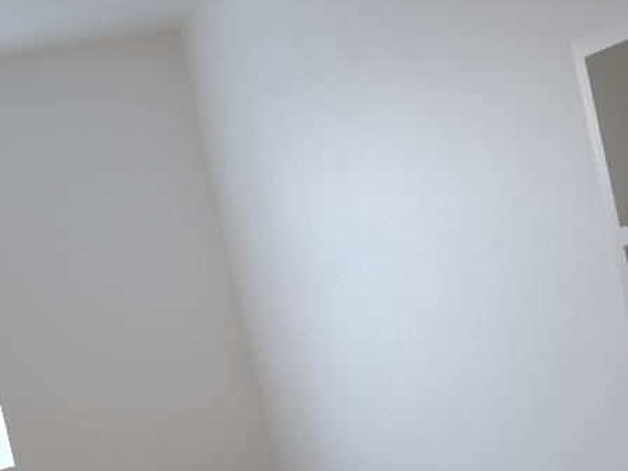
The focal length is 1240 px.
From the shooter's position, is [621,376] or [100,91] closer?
[621,376]

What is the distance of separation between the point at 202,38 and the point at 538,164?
328cm

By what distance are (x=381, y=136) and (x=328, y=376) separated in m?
1.54

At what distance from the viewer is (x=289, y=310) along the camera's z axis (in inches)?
240

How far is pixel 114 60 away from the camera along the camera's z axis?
685cm

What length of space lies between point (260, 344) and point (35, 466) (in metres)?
1.34

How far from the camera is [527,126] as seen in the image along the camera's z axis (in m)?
3.62

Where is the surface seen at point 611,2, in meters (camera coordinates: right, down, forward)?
(0.74, -0.58, 3.12)

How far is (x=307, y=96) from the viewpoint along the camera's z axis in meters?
5.26

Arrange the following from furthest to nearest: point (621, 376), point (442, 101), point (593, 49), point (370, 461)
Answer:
point (370, 461), point (442, 101), point (621, 376), point (593, 49)

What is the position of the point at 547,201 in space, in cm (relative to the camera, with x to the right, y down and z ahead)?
(68, -10, 360)

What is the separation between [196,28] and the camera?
21.6 ft

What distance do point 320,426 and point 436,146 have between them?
88.1 inches

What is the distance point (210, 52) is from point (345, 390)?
6.44 ft

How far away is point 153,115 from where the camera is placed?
6894 millimetres

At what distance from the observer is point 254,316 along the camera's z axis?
264 inches

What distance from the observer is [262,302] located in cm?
651

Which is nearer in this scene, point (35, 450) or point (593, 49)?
point (593, 49)

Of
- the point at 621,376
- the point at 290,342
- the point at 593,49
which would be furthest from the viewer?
the point at 290,342

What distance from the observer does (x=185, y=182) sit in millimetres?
6923

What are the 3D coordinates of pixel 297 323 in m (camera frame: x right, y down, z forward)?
(-0.08, 0.43, 6.03)

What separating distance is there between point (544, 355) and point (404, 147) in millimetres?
1027

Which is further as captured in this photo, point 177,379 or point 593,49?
point 177,379
